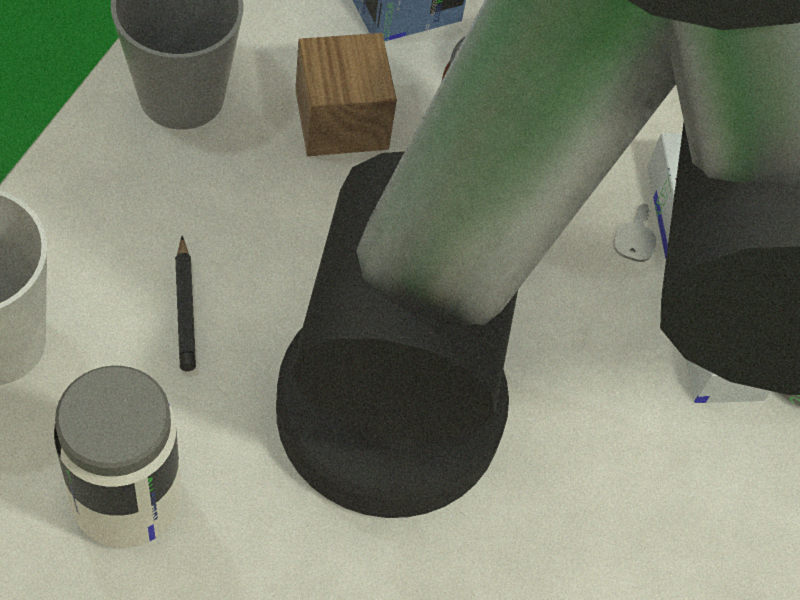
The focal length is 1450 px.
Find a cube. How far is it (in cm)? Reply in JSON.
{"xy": [345, 94], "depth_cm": 93.5}
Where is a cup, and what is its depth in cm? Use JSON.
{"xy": [179, 77], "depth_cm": 91.5}
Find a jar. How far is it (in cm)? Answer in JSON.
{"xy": [119, 455], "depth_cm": 73.1}
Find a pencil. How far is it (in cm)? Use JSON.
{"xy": [185, 308], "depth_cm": 89.9}
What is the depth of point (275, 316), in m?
0.913
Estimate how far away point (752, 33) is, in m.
0.472
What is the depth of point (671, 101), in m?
1.032
